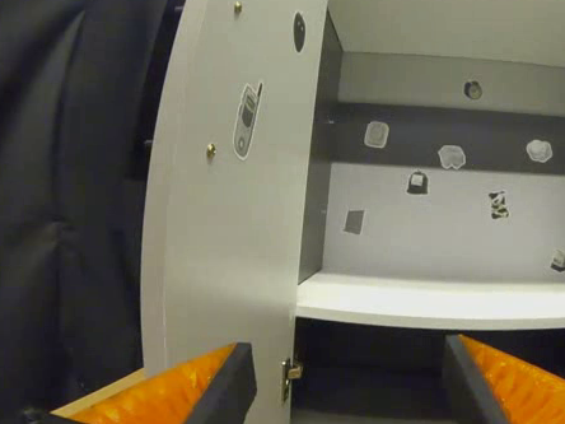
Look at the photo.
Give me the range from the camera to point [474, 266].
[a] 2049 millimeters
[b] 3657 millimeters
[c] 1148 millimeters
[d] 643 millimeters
[d] 643 millimeters
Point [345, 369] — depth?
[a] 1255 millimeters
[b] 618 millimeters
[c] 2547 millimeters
[b] 618 millimeters
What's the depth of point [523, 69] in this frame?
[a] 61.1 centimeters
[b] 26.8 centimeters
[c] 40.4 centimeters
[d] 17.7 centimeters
[a] 61.1 centimeters
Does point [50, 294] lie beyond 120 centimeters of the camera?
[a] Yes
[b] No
[b] No
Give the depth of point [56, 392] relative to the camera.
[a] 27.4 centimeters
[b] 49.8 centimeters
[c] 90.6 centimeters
[c] 90.6 centimeters
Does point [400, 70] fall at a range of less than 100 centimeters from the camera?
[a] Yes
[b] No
[a] Yes
